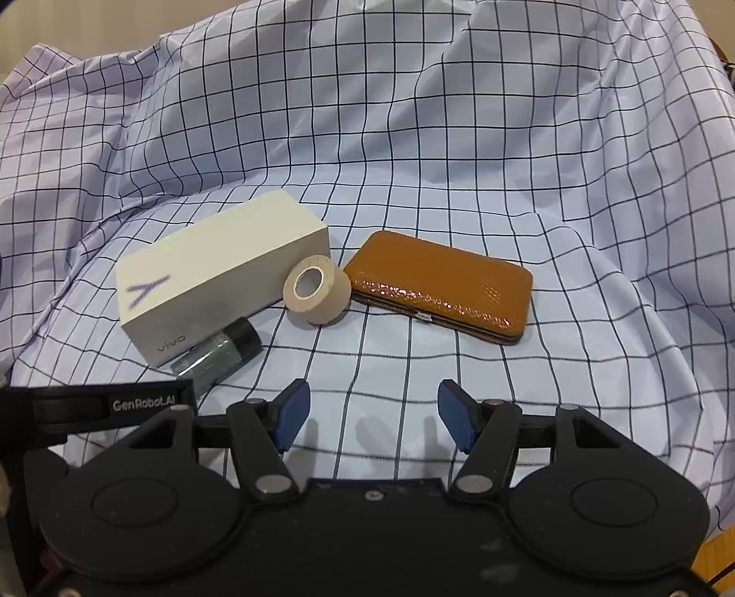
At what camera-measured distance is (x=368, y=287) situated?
268mm

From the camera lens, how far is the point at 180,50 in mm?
293

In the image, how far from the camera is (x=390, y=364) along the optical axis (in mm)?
235

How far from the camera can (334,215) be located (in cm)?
37.3

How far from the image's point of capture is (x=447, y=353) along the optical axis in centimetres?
23.6

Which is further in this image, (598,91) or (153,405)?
(598,91)

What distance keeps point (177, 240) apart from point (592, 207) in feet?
1.38

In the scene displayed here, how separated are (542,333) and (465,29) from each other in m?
0.33

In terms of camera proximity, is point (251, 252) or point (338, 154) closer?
point (251, 252)

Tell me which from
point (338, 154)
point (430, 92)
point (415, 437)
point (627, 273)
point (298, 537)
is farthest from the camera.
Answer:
point (338, 154)

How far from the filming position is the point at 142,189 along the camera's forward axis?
1.309 feet

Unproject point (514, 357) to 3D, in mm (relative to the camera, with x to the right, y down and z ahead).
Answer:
(98, 39, 230)

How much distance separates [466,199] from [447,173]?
0.133 feet

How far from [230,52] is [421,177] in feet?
0.95

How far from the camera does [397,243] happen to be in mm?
301

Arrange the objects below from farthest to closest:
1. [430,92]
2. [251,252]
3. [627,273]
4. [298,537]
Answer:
[430,92] → [627,273] → [251,252] → [298,537]

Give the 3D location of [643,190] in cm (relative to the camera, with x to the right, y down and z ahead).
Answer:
(26.1, -11.0, 24.9)

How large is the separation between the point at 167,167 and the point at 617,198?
549 mm

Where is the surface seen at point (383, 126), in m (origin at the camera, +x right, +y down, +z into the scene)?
(0.008, -0.212, 0.375)

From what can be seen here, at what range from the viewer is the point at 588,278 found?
0.887 feet

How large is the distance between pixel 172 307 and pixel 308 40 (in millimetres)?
344

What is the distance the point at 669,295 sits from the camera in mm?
226

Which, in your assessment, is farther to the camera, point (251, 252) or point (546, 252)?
point (546, 252)
